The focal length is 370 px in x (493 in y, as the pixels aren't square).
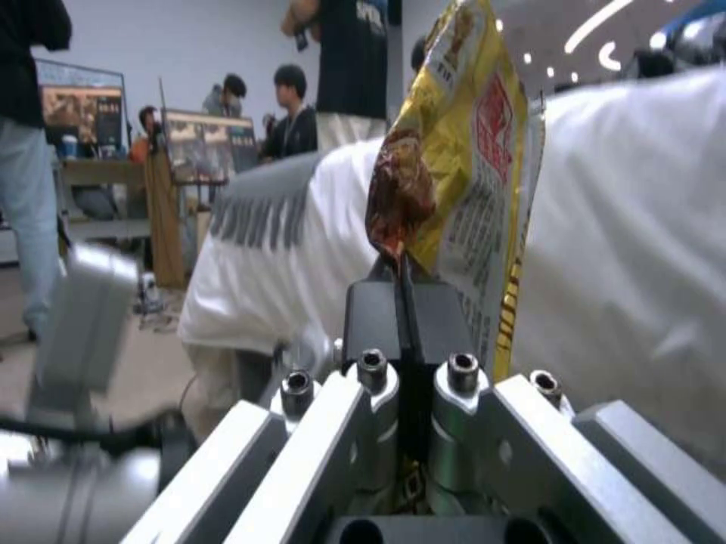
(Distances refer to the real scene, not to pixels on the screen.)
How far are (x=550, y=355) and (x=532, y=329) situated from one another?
1.00 inches

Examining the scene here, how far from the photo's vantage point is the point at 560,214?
0.37 metres

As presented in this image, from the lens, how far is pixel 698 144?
312 millimetres

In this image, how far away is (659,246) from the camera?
32.0 cm

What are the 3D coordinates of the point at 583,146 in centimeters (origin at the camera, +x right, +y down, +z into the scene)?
(22.4, -9.6, 37.2)

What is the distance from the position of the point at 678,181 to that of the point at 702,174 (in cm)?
1.6

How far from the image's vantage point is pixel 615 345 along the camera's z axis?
0.34 m

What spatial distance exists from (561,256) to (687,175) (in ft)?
0.36

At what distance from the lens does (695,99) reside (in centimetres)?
32.0

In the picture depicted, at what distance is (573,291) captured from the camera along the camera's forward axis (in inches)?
14.23

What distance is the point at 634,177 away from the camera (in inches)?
13.36

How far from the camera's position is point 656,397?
1.061 ft

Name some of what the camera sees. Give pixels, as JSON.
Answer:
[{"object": "yellow snack wrapper", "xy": [461, 174]}]

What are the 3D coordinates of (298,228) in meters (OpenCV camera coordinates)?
(-0.102, -0.050, 0.569)

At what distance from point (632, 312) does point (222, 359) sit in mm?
706
